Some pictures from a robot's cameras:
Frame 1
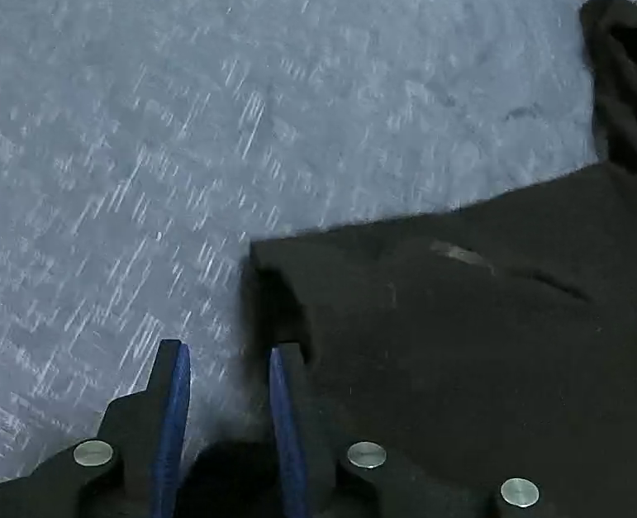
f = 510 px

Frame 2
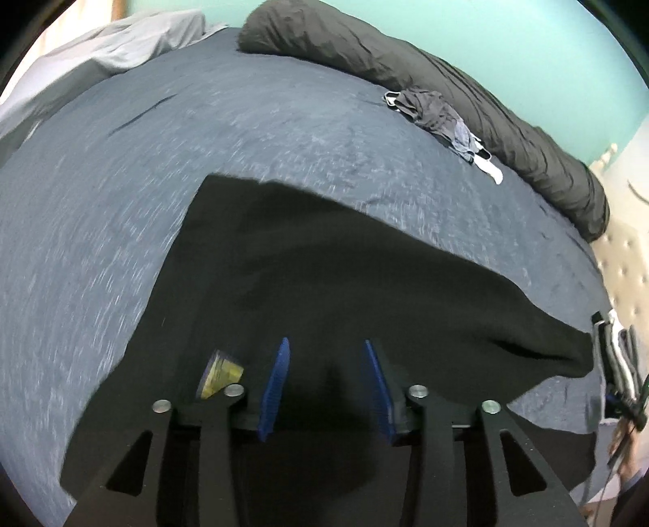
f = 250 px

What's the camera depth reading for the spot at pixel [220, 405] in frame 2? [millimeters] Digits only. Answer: 69
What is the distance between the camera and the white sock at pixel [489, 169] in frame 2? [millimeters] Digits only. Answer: 568
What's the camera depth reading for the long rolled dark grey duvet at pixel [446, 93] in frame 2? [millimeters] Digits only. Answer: 563
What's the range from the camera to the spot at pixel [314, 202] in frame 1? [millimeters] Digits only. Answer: 283
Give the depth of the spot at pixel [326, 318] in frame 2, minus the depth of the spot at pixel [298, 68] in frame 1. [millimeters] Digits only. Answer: -127
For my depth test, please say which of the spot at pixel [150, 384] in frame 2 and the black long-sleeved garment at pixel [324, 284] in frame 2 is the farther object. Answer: black long-sleeved garment at pixel [324, 284] in frame 2
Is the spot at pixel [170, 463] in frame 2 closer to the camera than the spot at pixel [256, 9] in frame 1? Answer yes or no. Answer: Yes.
